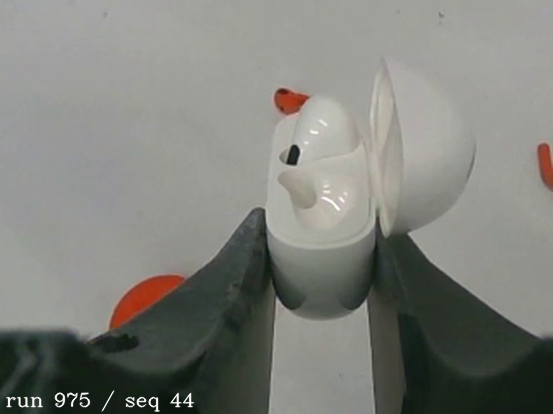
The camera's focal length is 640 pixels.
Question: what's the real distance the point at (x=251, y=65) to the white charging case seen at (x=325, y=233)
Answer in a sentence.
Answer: The vector from the point at (x=251, y=65) to the white charging case seen at (x=325, y=233) has a length of 302 millimetres.

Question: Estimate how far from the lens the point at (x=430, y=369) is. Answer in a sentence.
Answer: The point at (x=430, y=369) appears at a camera distance of 67 millimetres.

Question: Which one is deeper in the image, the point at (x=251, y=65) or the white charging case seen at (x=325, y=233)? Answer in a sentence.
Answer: Comparing how far the white charging case seen at (x=325, y=233) and the point at (x=251, y=65) are from the camera, the farther is the point at (x=251, y=65).

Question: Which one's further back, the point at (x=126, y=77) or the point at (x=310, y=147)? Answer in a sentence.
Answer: As for the point at (x=126, y=77) and the point at (x=310, y=147), the farther away is the point at (x=126, y=77).

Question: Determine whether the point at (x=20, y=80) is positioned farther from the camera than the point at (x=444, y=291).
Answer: yes

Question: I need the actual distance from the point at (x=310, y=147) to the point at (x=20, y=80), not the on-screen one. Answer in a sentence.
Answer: Measured in 3D, the distance from the point at (x=310, y=147) to the point at (x=20, y=80) is 359 millimetres.

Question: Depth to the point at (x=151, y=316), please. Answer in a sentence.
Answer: Seen from the camera, the point at (x=151, y=316) lies at a depth of 90 millimetres.

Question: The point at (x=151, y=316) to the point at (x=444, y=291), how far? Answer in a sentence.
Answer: Taking depth into account, the point at (x=151, y=316) and the point at (x=444, y=291) are 43 millimetres apart.

